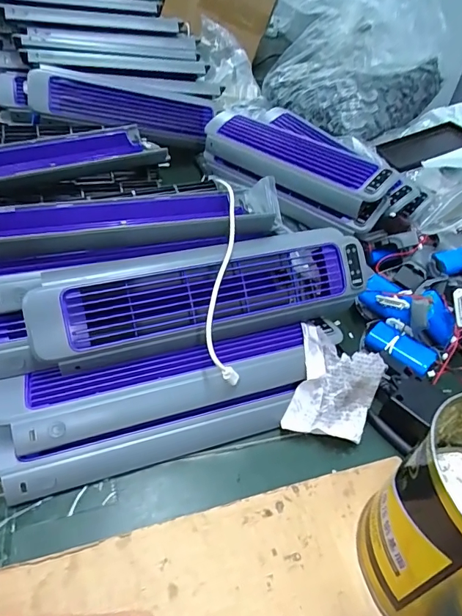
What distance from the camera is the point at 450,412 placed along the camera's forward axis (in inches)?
11.14

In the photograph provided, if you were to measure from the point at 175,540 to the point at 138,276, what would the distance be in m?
0.197

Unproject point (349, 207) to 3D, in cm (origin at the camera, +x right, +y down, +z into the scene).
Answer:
(13.9, -11.8, 50.7)

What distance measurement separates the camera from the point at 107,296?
334mm

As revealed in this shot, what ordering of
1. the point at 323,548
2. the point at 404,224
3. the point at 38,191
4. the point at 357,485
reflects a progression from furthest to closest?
the point at 404,224 > the point at 38,191 > the point at 357,485 > the point at 323,548

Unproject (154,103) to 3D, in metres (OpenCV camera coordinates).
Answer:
(-0.113, -0.300, 0.635)

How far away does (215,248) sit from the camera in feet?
1.245

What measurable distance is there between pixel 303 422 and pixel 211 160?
424 mm

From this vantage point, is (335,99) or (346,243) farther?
(335,99)

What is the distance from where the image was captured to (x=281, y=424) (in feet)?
1.243

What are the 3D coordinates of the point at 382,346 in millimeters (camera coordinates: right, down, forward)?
(155, 39, 441)

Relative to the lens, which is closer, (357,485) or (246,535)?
(246,535)

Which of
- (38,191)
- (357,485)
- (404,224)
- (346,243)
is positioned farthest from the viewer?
(404,224)

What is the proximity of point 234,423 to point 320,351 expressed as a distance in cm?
10.0

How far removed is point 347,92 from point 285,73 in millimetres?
127

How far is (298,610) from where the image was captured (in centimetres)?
28.1

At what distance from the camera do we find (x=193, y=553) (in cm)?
30.1

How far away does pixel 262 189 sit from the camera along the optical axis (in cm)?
49.3

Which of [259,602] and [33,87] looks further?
[33,87]

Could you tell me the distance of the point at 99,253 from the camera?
369 millimetres

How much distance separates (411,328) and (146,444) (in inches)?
11.19

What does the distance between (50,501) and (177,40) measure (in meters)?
0.662

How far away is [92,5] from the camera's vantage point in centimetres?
60.5
